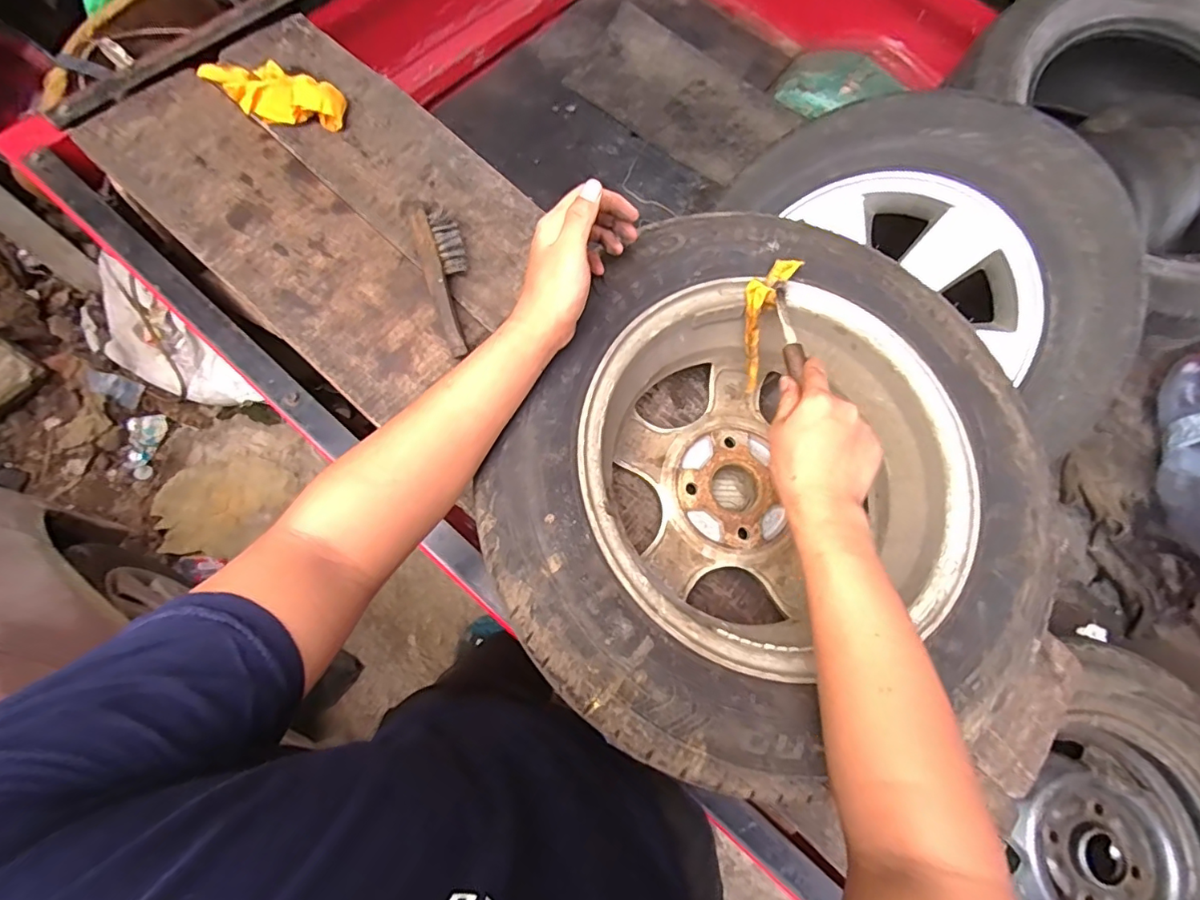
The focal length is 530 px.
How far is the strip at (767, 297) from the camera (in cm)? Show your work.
Endpoints: (802, 261), (747, 394)
Physical size ≈ 14.5 cm
Size in pixels = √((802 − 747)² + (394 − 261)²) = 144 px
Depth = focal length × physical size / size in pixels = 530 × 14.5 / 144 = 53.4 cm
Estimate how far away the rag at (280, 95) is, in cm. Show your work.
Endpoints: (198, 68), (344, 124)
Physical size ≈ 19.7 cm
Size in pixels = √((344 − 198)² + (124 − 68)²) = 156 px
Depth = focal length × physical size / size in pixels = 530 × 19.7 / 156 = 66.9 cm
